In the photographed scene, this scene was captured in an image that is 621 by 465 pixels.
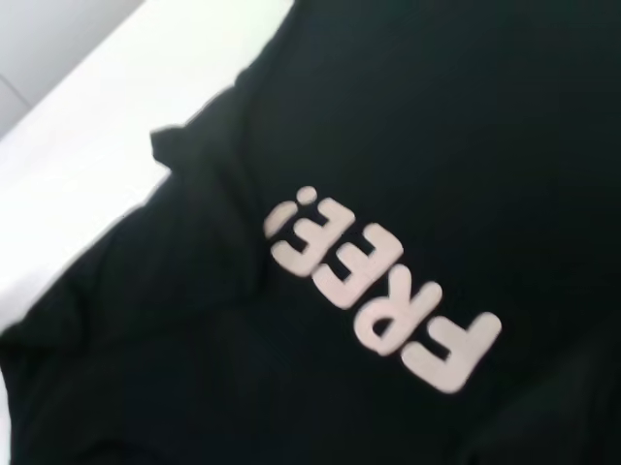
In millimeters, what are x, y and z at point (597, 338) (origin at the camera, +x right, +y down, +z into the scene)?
(129, 48, 273)

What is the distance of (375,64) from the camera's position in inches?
17.47

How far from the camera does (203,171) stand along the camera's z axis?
443mm

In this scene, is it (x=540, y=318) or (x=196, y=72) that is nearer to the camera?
(x=540, y=318)

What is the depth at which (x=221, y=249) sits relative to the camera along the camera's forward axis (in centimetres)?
39.4

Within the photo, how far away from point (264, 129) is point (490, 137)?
171mm

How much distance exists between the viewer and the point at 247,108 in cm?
47.0

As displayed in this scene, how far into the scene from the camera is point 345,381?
1.014 feet

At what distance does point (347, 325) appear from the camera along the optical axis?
1.074 ft

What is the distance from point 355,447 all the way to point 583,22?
30.4 cm

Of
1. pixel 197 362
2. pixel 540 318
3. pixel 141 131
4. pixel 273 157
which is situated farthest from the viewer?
pixel 141 131

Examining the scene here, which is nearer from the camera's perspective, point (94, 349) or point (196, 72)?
point (94, 349)

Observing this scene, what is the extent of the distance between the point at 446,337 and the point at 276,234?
13.6 cm

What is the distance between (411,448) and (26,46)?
600 mm

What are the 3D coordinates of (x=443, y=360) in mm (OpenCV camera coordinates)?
(64, 64, 294)

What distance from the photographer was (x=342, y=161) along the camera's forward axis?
0.401m

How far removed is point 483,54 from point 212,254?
0.230 metres

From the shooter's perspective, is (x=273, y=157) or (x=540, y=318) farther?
(x=273, y=157)

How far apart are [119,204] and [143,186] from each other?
0.023m

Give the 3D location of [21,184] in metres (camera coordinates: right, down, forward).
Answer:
(-0.270, -0.045, 0.545)

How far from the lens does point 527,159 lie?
345mm

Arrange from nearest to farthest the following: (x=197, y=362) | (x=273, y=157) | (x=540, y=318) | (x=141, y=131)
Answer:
(x=540, y=318), (x=197, y=362), (x=273, y=157), (x=141, y=131)

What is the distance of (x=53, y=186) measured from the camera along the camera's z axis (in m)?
0.522
